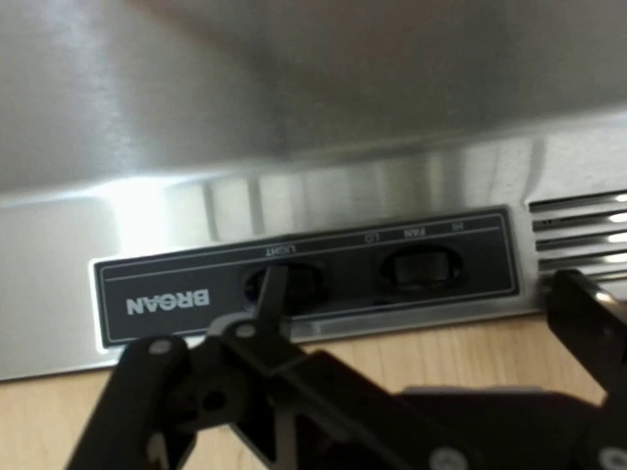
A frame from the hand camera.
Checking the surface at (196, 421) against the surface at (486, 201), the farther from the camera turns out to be the surface at (486, 201).
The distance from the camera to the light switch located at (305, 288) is 162 mm.
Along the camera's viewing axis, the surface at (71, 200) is 172 mm out.
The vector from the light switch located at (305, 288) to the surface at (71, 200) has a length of 88 mm.
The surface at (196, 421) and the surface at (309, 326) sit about 58 mm from each other.
